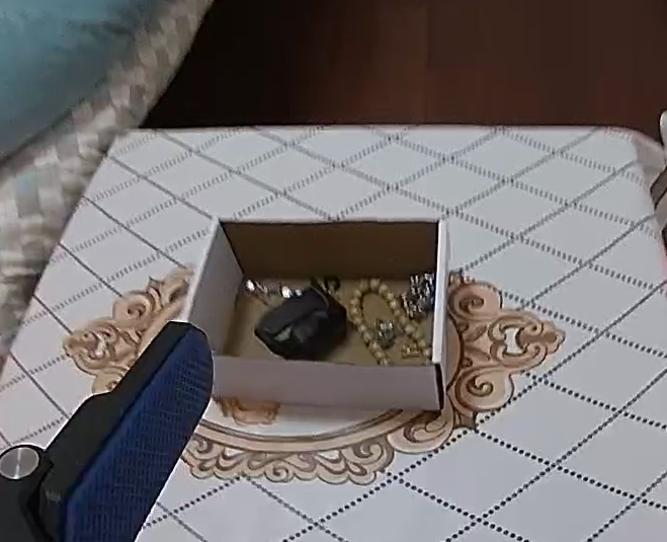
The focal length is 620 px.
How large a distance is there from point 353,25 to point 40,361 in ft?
4.30

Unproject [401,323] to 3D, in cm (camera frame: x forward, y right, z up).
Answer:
(47.6, 5.1, -4.0)

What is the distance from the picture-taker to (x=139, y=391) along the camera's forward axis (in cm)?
9.6

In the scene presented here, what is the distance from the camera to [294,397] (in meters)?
0.45

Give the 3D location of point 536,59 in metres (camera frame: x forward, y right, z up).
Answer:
(1.362, 0.478, 0.499)

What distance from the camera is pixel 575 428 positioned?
404mm

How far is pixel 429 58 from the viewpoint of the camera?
4.676ft

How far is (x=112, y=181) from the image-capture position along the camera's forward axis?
638mm

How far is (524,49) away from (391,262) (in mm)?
1126

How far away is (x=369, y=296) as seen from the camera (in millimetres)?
501

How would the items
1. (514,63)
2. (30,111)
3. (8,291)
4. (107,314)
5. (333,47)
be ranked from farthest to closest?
(333,47) → (514,63) → (30,111) → (8,291) → (107,314)

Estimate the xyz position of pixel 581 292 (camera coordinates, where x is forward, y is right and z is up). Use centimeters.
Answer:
(46.8, 19.4, -2.1)

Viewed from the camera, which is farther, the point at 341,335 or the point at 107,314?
the point at 107,314

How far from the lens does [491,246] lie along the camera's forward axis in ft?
1.68

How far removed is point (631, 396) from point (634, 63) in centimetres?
119.2

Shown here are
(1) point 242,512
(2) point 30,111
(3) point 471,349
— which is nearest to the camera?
(1) point 242,512

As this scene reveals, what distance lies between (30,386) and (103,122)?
357mm

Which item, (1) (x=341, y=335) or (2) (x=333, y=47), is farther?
(2) (x=333, y=47)

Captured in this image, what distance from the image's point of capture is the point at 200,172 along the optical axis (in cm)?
62.6

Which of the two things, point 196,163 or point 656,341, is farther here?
point 196,163

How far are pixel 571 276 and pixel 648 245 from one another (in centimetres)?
7.6

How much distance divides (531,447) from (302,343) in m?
0.18

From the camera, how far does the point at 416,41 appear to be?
1.47 m
